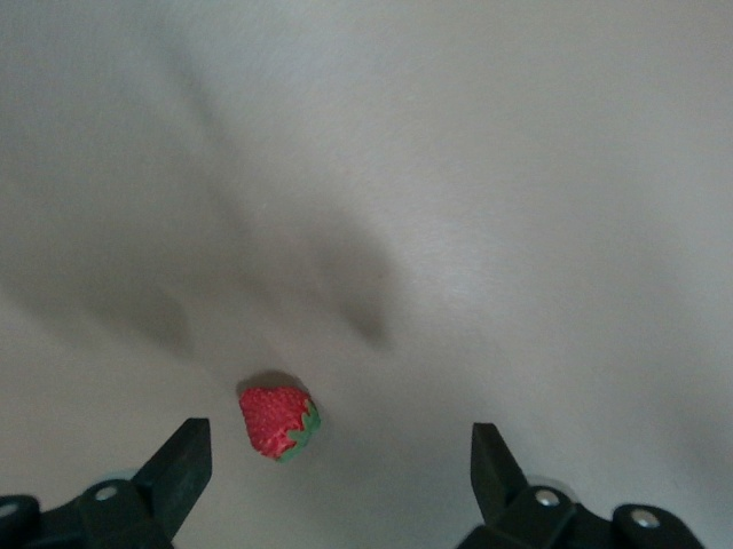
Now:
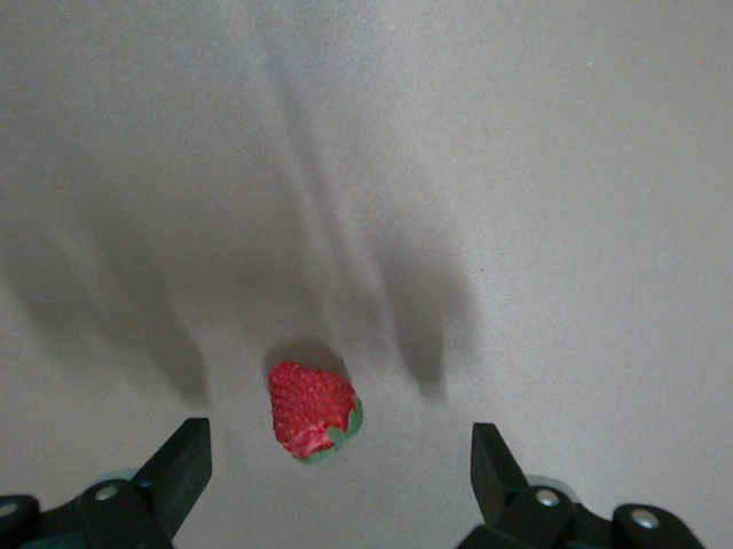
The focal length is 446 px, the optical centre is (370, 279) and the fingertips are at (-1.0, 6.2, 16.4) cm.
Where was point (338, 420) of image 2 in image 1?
[295, 423]
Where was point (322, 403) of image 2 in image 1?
[279, 414]
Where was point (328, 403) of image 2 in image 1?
[283, 412]
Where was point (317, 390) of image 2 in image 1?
[274, 405]
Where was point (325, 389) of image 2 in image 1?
[280, 402]
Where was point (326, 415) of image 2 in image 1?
[284, 422]
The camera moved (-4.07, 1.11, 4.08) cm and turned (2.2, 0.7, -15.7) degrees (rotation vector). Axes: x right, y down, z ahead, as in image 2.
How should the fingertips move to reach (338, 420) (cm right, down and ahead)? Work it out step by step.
In image 1: (295, 423)
Lens distortion: small
Corrected for the turn = (295, 423) rotated by (-2.2, -0.7, 15.7) degrees = (249, 415)
Shift in x = 249 - 338 = -89 px
Pixels from centre = 249 - 370 = -121 px
Depth = (focal length × move right - pixels from centre × move ahead) / shift = (446 × (-4.07) - (-121) × 4.08) / (-89) = (-1815.22 - (-493.68)) / (-89) = -1321.54 / (-89) = 14.8 cm
Right of the camera = (x - centre x) × depth / focal length = (338 - 370) × 14.8 / 446 = -1.1 cm
Down from the camera = (y - centre y) × depth / focal length = (420 - 279) × 14.8 / 446 = 4.7 cm
From the fingertips = (right, down, depth) - fingertips = (-1.1, 4.7, 14.8) - (-1.0, 6.2, 16.4) = (-0.1, -1.5, -1.6) cm
Between the fingers? maybe
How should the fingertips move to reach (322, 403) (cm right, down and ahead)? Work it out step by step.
In image 1: (279, 414)
Lens distortion: small
Corrected for the turn = (279, 414) rotated by (-2.2, -0.7, 15.7) degrees = (236, 402)
Shift in x = 236 - 322 = -86 px
Pixels from centre = 236 - 370 = -134 px
Depth = (focal length × move right - pixels from centre × move ahead) / shift = (446 × (-4.07) - (-134) × 4.08) / (-86) = (-1815.22 - (-546.72)) / (-86) = -1268.5 / (-86) = 14.8 cm
Right of the camera = (x - centre x) × depth / focal length = (322 - 370) × 14.8 / 446 = -1.6 cm
Down from the camera = (y - centre y) × depth / focal length = (403 - 279) × 14.8 / 446 = 4.1 cm
From the fingertips = (right, down, depth) - fingertips = (-1.6, 4.1, 14.8) - (-1.0, 6.2, 16.4) = (-0.6, -2.1, -1.6) cm
Between the fingers? no
